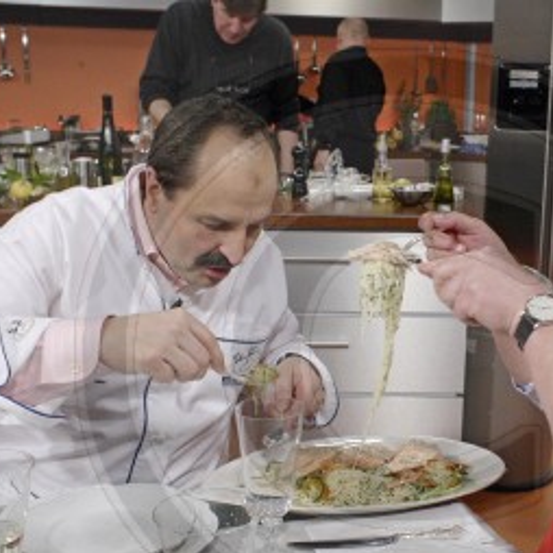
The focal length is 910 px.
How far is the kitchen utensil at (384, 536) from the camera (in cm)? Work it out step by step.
Edge pixels: (288, 546), (462, 529)
Physical size ≈ 19.0 cm
Size in the image = √((462 − 288)² + (546 − 529)²) = 175 px
Depth = focal length × physical size / size in the image = 910 × 19.0 / 175 = 98.8 cm
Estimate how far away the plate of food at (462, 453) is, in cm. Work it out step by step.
Edge pixels: (207, 477), (502, 475)
Physical size ≈ 31.5 cm
Size in the image = √((502 − 207)² + (477 − 475)²) = 295 px
Depth = focal length × physical size / size in the image = 910 × 31.5 / 295 = 97.2 cm
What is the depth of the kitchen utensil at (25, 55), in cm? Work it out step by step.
Edge pixels: (24, 27), (27, 82)
Physical size ≈ 29.2 cm
Size in the image = √((27 − 24)² + (82 − 27)²) = 55 px
Depth = focal length × physical size / size in the image = 910 × 29.2 / 55 = 483.1 cm
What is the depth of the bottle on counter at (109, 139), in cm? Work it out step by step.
Edge pixels: (106, 93), (110, 183)
Physical size ≈ 25.6 cm
Size in the image = √((110 − 106)² + (183 − 93)²) = 90 px
Depth = focal length × physical size / size in the image = 910 × 25.6 / 90 = 258.8 cm
